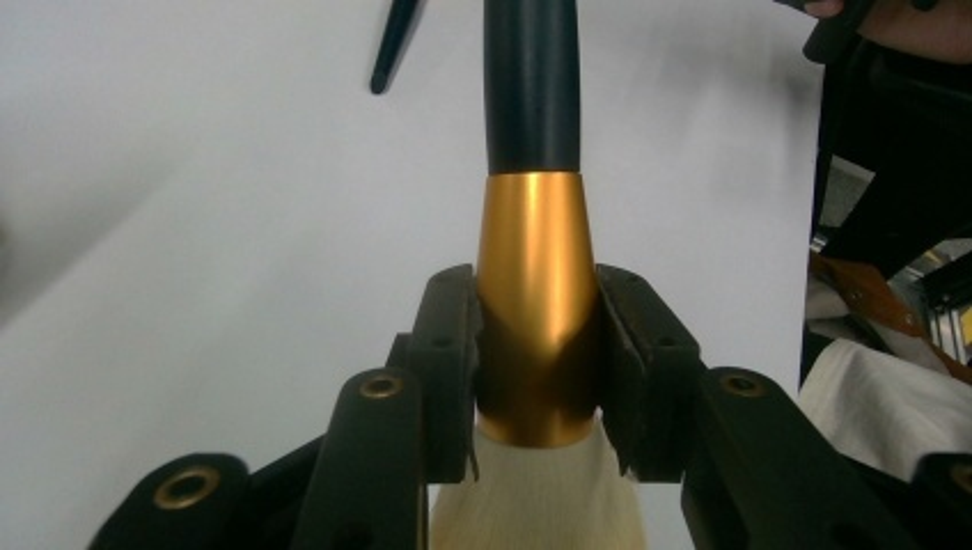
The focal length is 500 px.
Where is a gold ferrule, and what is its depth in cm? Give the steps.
Pixel: (535, 278)
Edges: (538, 173), (538, 445)
Apparent size = 445 - 173 = 272 px
Actual size ~ 4.2 cm
Depth = focal length * actual size / apparent size = 500 * 4.2 / 272 = 7.7 cm
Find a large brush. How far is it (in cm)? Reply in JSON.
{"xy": [551, 498], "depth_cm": 7.4}
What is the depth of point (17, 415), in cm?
16.3
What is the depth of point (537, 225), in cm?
7.4
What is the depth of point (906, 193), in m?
0.398
